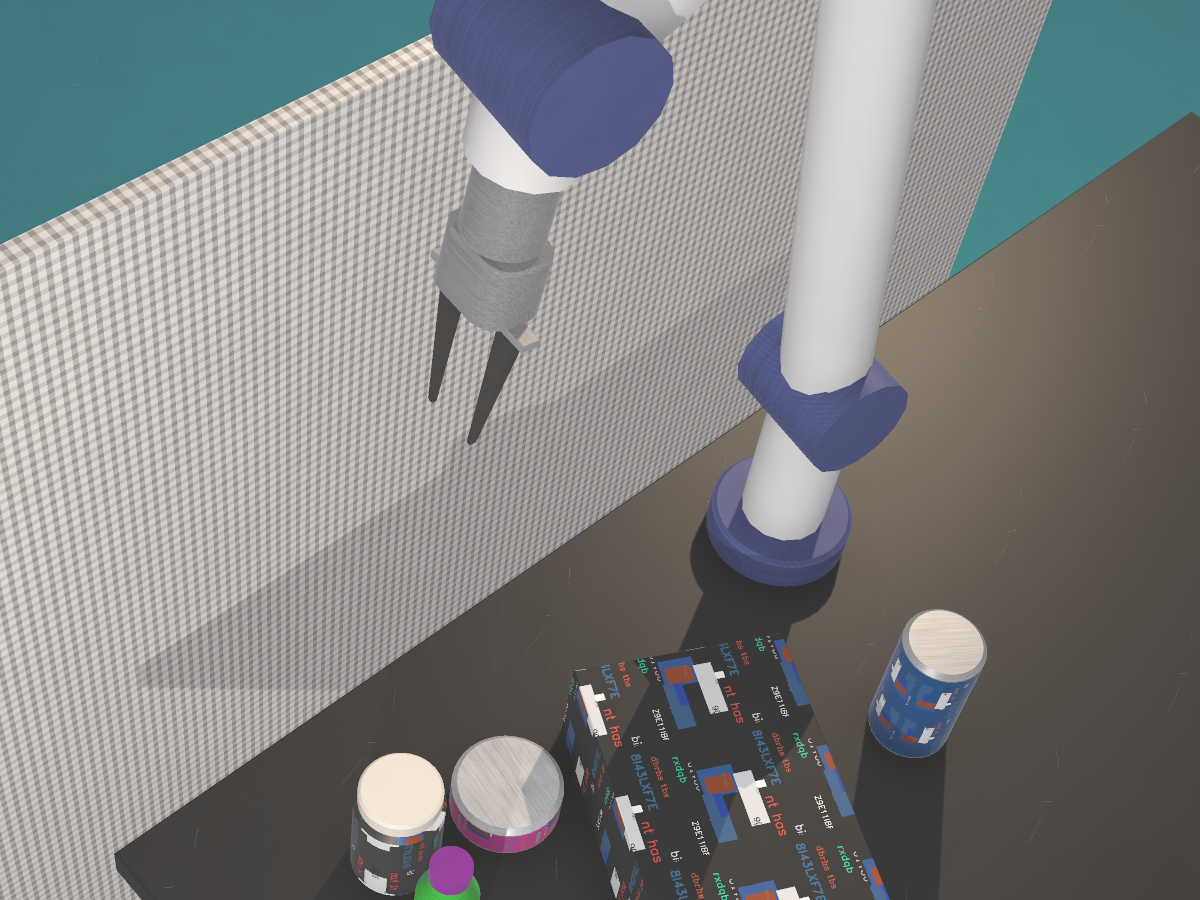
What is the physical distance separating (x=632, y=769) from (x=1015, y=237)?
0.797m

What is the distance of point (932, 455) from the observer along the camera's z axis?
1.778 m

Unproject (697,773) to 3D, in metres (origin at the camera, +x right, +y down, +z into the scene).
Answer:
(0.071, 0.237, 1.444)

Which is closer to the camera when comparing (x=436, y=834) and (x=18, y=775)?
(x=436, y=834)

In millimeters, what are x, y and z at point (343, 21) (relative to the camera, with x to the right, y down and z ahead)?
(-392, -655, 3016)

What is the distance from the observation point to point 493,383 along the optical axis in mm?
1216

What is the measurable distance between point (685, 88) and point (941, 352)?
0.354 meters

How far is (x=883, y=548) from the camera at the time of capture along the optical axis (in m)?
1.704

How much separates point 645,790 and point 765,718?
0.114m

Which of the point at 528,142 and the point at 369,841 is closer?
the point at 528,142

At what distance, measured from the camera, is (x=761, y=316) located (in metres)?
2.203

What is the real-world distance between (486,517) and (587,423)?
0.475ft

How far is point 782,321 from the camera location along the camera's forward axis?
1533 millimetres

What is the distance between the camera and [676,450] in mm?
2280

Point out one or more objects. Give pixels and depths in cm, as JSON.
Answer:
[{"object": "can", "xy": [506, 794], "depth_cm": 147.0}]

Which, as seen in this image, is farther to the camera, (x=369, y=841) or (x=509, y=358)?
(x=369, y=841)

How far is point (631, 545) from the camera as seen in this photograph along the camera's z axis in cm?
167.3

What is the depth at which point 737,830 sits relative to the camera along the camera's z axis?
1.418 meters
